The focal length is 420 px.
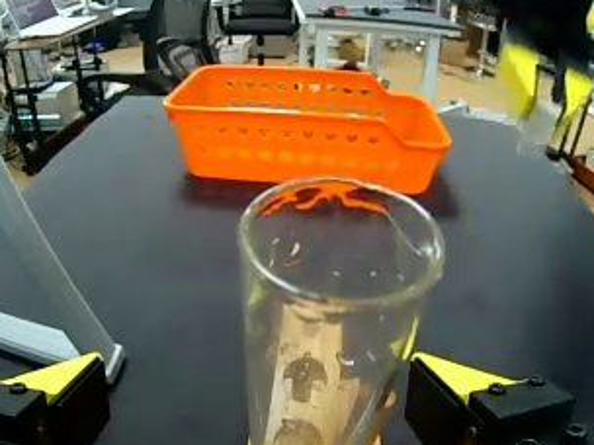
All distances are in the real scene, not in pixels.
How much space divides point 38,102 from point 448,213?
97.47 inches

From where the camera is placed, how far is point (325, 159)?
1.345 ft

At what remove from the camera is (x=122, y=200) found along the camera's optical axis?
1.329ft

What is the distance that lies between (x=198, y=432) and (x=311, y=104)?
409 mm

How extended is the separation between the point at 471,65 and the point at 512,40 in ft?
14.459

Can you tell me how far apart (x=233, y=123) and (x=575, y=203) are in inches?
16.95

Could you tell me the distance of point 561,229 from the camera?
40.1cm

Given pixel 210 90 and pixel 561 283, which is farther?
pixel 210 90

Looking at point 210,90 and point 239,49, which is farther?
point 239,49

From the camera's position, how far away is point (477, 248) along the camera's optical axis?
0.369 m

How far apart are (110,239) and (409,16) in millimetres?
1728

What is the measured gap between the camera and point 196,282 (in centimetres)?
32.0

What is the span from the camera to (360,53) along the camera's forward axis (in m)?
3.502

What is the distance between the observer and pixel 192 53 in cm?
150.9

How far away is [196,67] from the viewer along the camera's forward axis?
1554 millimetres

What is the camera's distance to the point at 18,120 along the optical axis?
1809mm

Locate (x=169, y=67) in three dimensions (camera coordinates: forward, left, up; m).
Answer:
(1.403, 0.464, 0.575)

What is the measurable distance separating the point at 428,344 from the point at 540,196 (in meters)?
0.296

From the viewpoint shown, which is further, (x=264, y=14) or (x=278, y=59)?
(x=278, y=59)

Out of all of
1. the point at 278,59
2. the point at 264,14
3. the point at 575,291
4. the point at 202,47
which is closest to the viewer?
the point at 575,291

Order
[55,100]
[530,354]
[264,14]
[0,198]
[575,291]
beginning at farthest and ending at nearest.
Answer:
[264,14] > [55,100] > [575,291] > [530,354] > [0,198]

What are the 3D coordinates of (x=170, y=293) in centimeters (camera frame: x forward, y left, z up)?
(30.8, 9.7, -5.6)

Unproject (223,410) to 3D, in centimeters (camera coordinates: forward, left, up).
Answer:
(23.2, 4.2, -11.6)
